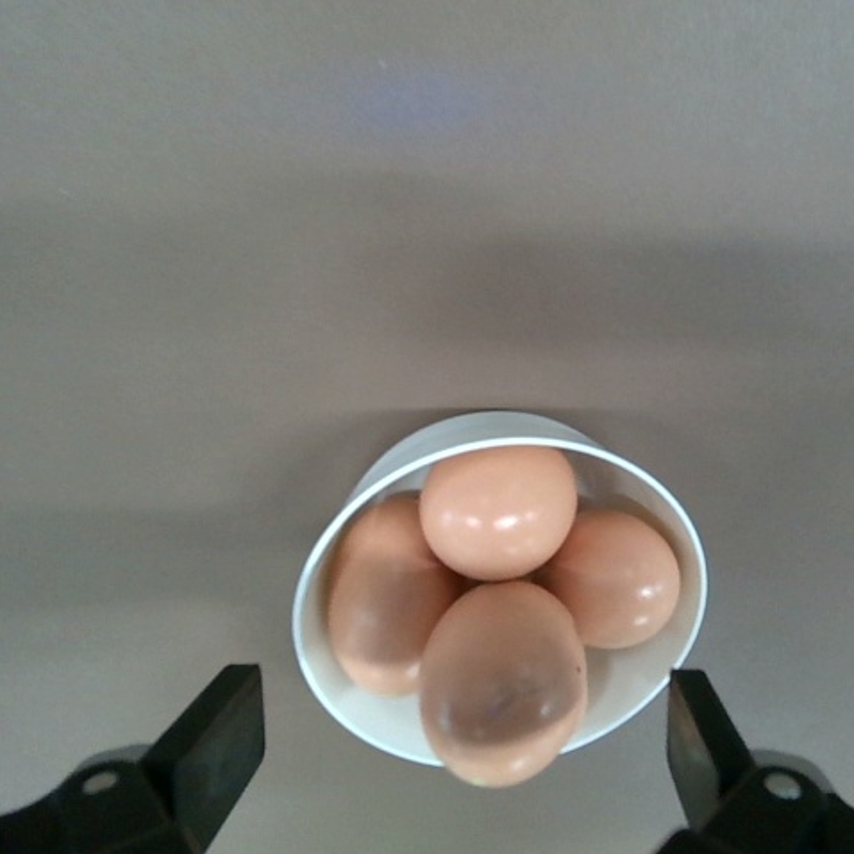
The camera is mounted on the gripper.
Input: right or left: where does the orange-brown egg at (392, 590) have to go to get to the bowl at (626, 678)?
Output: right
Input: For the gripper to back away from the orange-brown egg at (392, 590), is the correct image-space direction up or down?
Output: down
